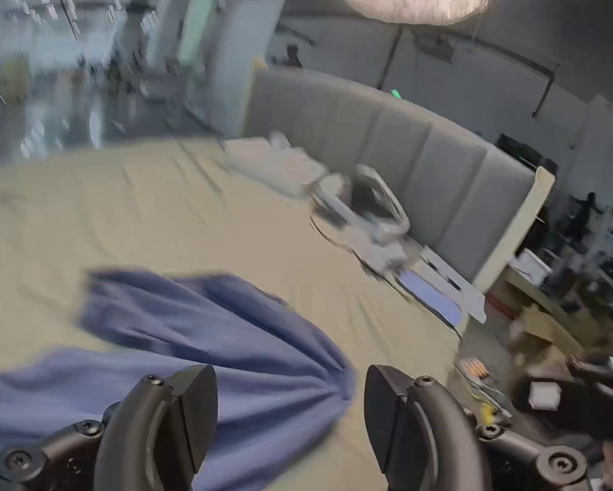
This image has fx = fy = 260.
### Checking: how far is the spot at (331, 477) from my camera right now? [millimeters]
192

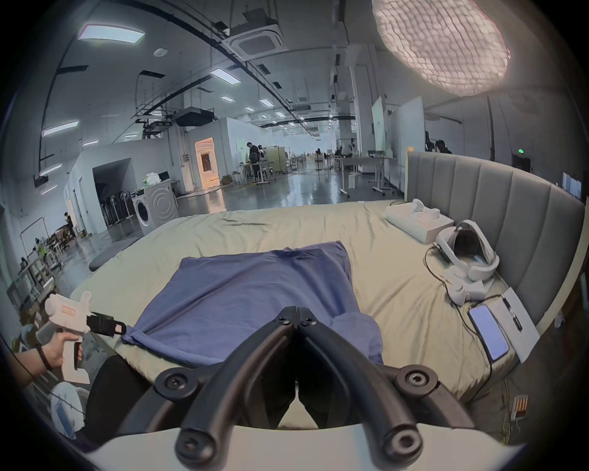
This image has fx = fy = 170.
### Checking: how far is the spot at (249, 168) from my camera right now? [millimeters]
6350

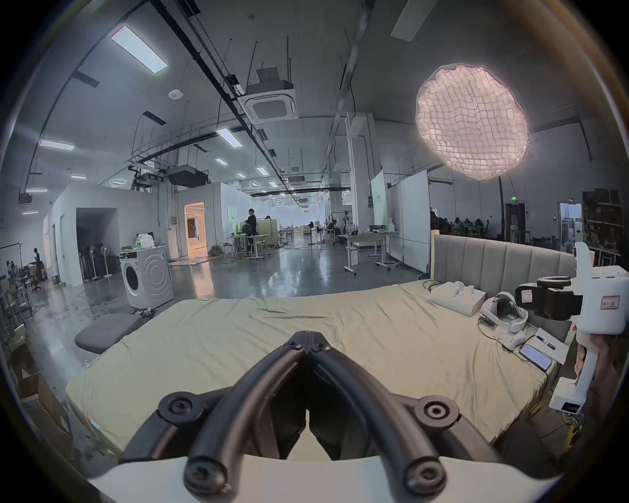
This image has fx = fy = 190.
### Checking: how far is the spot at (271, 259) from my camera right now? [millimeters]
5360

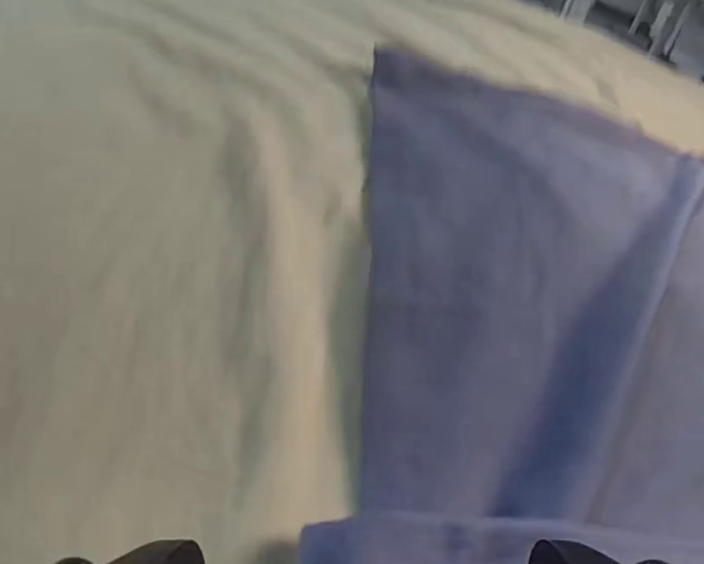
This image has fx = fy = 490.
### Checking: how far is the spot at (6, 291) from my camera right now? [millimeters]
165

